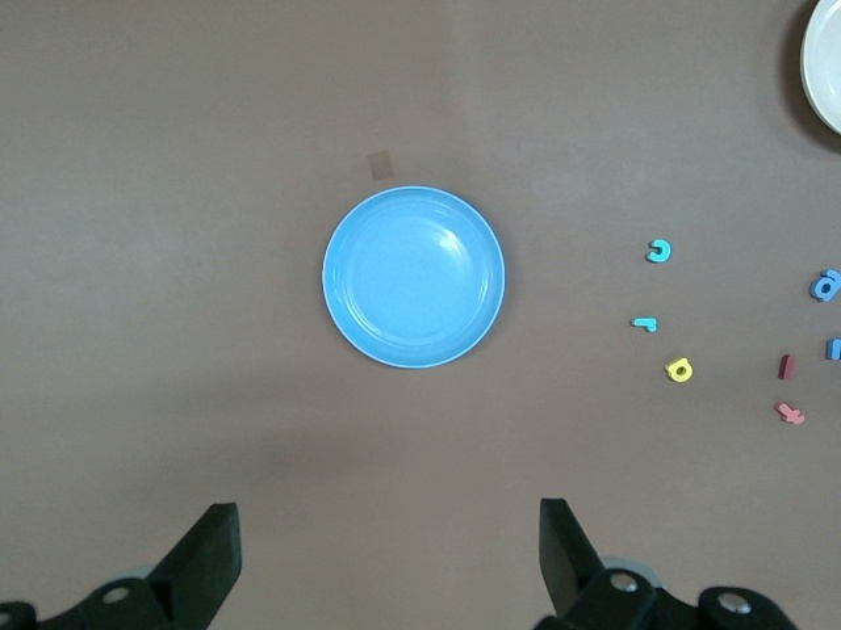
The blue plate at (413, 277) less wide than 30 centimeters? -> yes
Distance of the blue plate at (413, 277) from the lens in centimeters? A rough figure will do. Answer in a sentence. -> The camera is separated from the blue plate at (413, 277) by 57 centimeters.
